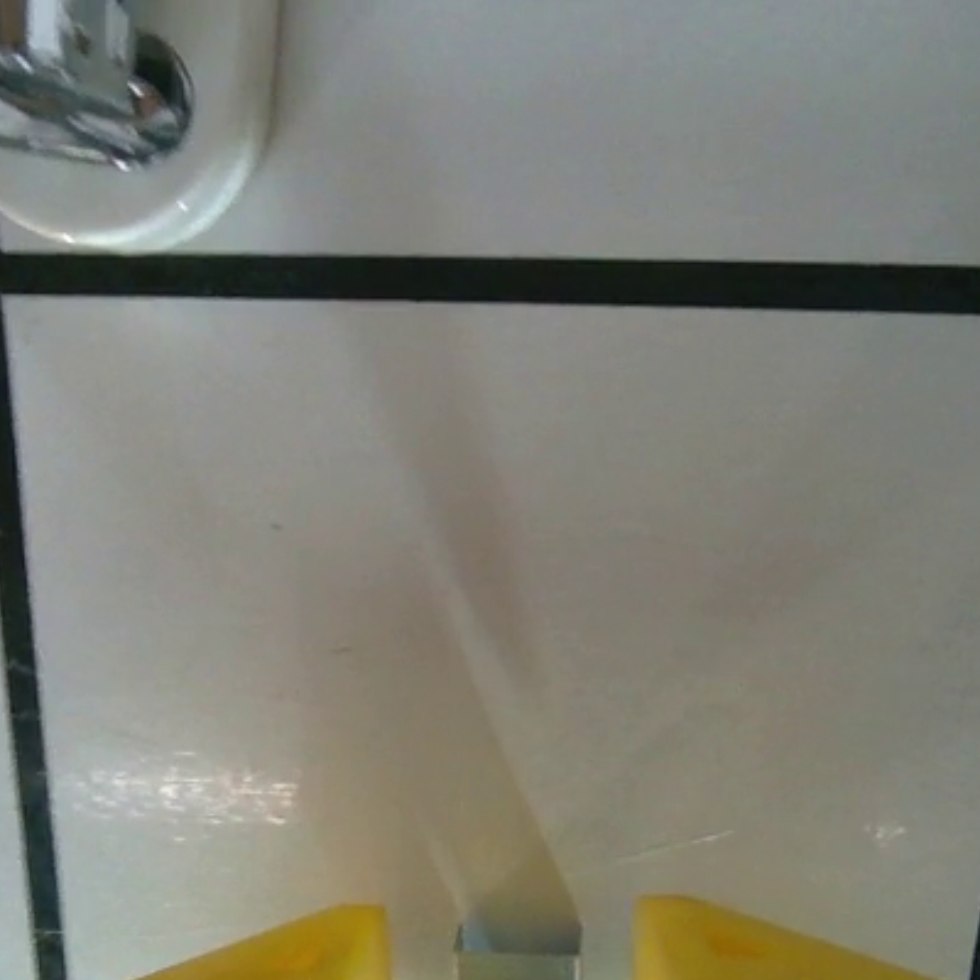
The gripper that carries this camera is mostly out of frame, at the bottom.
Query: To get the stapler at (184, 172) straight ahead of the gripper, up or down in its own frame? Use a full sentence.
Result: In gripper coordinates, pointing straight at the stapler at (184, 172) requires the gripper to move up.
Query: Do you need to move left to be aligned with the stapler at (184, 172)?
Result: Yes.
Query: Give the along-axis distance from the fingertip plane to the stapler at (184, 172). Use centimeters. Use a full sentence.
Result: The forward offset of the stapler at (184, 172) from the gripper's fingertips along the tool axis is 1.6 centimeters.
